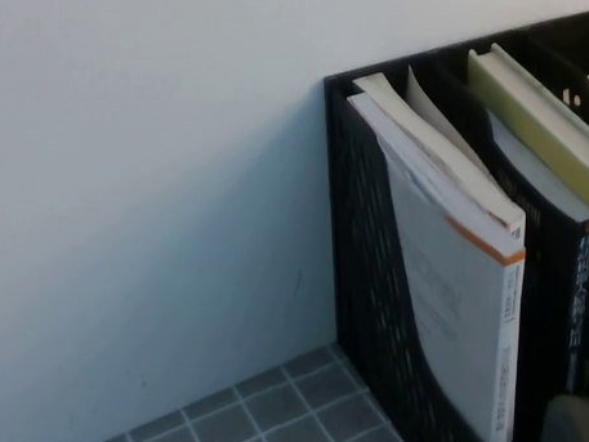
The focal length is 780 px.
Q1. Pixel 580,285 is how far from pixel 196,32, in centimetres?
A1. They're about 29 centimetres apart.

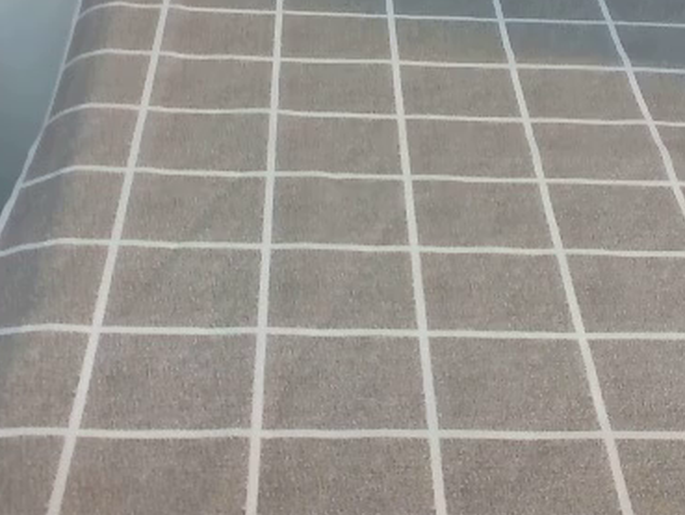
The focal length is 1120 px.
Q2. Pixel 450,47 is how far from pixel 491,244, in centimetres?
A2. They're about 13 centimetres apart.

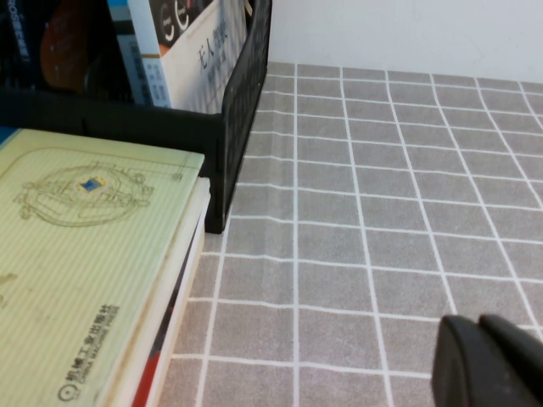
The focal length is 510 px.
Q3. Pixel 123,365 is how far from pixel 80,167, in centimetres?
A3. They're about 13 centimetres apart.

